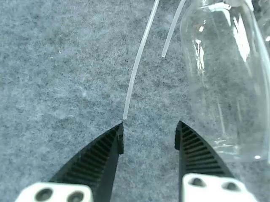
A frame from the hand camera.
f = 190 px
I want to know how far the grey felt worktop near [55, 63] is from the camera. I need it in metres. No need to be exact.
0.14 metres
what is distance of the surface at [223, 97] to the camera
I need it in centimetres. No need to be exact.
13 centimetres
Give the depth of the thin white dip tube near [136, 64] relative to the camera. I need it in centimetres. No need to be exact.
14 centimetres
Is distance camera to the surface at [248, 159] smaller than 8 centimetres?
no
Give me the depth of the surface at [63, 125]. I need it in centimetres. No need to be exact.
14 centimetres
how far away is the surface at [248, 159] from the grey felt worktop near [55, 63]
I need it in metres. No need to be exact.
0.15 metres
